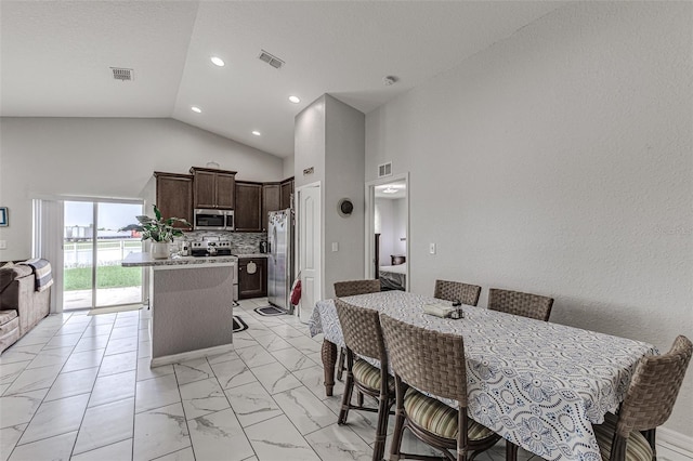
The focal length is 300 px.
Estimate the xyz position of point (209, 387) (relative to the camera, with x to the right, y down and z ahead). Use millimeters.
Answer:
(-1224, 1407, 2715)

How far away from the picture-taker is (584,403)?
3.60ft

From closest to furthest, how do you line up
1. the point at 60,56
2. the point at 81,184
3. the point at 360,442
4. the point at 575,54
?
the point at 360,442 → the point at 575,54 → the point at 60,56 → the point at 81,184

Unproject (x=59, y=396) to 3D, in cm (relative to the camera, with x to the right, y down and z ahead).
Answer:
(-241, 139, 255)

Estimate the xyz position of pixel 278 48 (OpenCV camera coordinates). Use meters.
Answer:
(-0.76, -2.05, 3.42)

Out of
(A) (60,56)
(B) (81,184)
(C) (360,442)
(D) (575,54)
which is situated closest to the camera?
(C) (360,442)

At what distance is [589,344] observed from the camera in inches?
62.1

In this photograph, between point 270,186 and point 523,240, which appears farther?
point 270,186

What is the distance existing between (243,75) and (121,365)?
12.3ft

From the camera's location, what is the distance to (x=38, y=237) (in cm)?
498

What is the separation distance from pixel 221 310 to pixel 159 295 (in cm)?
66

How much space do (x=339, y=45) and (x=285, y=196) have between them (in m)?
3.53

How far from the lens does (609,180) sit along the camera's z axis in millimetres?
2254

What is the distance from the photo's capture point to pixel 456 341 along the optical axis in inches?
51.6

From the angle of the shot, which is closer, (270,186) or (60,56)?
(60,56)

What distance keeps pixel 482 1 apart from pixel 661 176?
188cm

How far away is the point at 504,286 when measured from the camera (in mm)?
2914

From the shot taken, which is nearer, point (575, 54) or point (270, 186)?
point (575, 54)

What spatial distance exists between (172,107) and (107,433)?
5.22 meters

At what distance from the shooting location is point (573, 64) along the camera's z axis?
8.03ft

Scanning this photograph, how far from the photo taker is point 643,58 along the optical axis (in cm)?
210

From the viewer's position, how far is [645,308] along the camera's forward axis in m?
2.09

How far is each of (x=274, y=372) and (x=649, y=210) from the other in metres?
3.32
